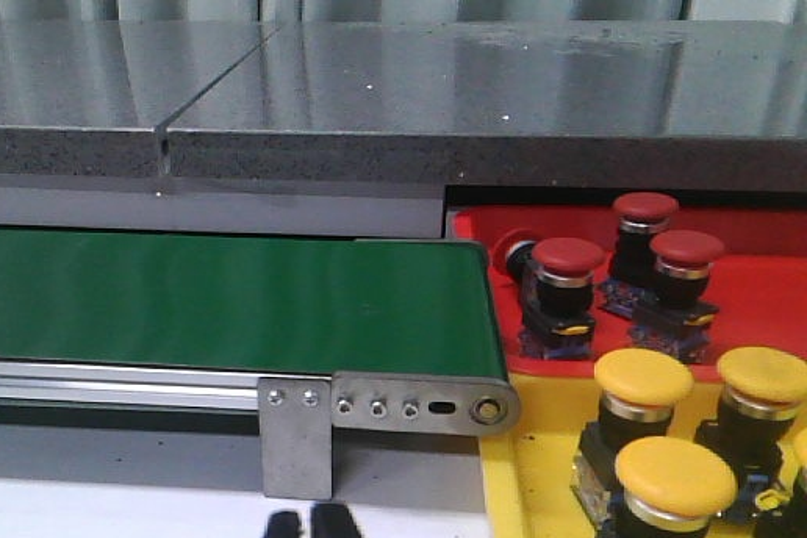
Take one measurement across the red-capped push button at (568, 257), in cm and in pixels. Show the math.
Real size ~ 3.6 cm
Endpoints: (534, 257), (602, 257)
Size in pixels = 602 - 534 = 68 px
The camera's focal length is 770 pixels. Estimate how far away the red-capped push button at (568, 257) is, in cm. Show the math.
Depth = focal length * real size / size in pixels = 770 * 3.6 / 68 = 40.8 cm
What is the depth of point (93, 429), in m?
0.425
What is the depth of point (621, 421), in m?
0.324
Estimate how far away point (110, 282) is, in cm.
42.1
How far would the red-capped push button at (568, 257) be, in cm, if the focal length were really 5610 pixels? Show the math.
Depth = focal length * real size / size in pixels = 5610 * 3.6 / 68 = 297.0 cm
